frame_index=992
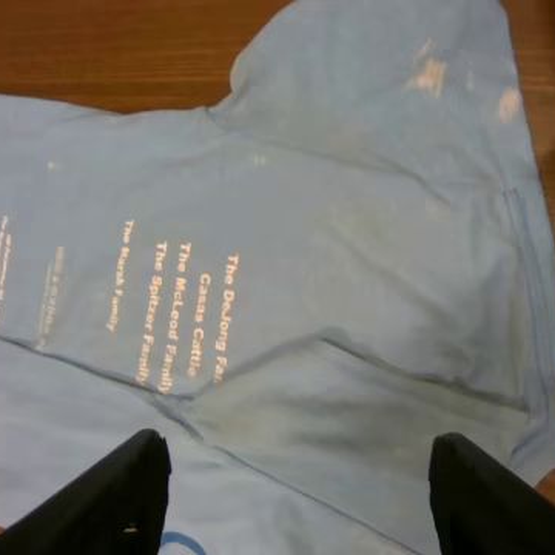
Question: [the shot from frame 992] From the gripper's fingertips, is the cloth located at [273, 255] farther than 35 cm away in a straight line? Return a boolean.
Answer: False

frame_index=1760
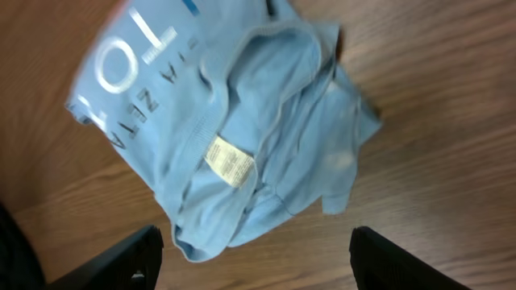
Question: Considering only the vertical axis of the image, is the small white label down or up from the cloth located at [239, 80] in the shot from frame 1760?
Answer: down

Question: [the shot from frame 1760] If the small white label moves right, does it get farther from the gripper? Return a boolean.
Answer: False

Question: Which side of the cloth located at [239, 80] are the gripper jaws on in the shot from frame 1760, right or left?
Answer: right

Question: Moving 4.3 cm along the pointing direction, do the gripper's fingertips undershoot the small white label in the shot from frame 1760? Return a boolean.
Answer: True

